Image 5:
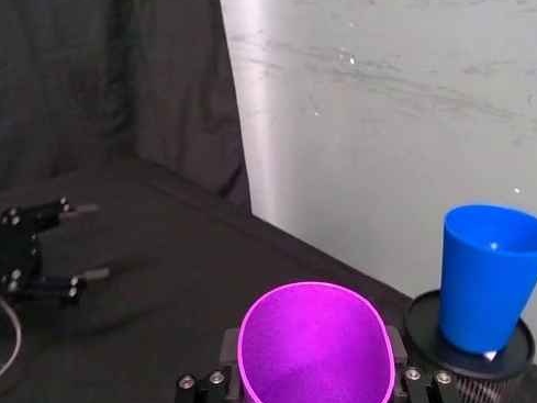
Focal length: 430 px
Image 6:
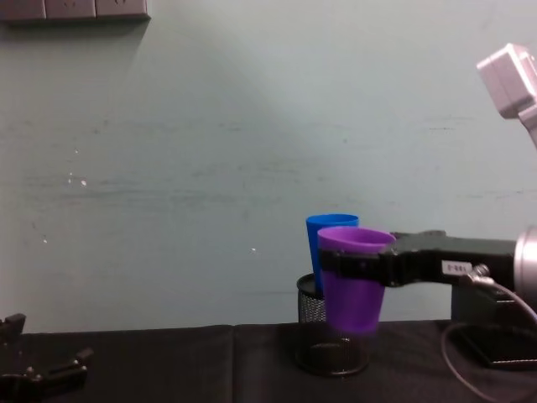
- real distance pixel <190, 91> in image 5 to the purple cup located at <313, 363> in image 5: 78 centimeters.
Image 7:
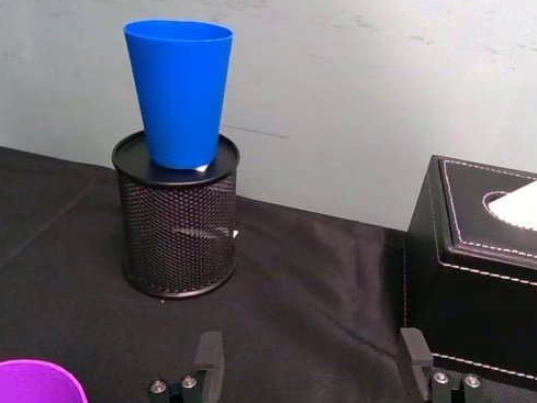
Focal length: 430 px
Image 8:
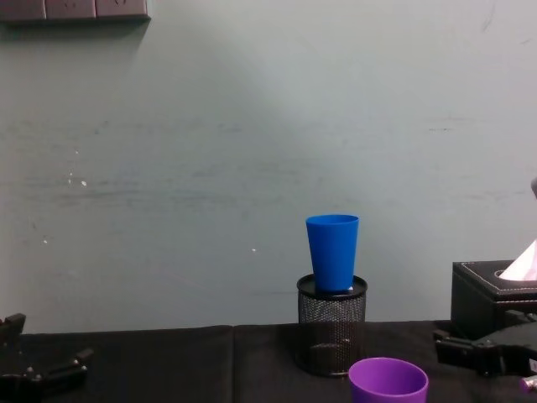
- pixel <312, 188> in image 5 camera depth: 95 centimeters.
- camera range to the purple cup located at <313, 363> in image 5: 17 centimeters.
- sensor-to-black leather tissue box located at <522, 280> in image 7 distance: 23 centimeters.
